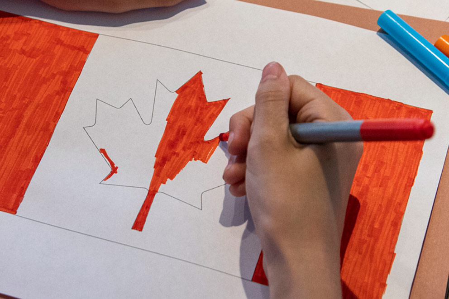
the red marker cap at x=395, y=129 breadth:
1.0 cm
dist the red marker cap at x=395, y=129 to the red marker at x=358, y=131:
2.3 cm
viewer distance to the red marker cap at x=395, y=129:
25.7 cm
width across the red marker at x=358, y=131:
1.1 cm
